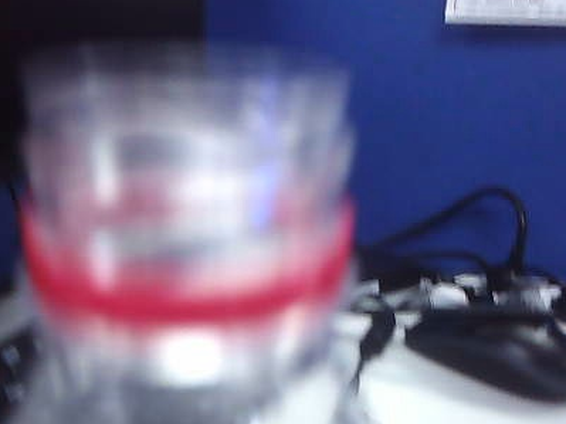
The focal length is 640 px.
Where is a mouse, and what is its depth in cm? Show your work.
Position in the image: (518, 352)
Edge pixels: (488, 384), (513, 310)
Apparent span = √((513 - 488)² + (384 - 310)²) = 78 px
True span ≈ 4.7 cm
Depth = focal length × true span / apparent span = 640 × 4.7 / 78 = 38.6 cm
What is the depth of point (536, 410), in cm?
36.7
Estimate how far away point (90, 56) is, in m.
0.364
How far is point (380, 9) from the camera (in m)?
0.568
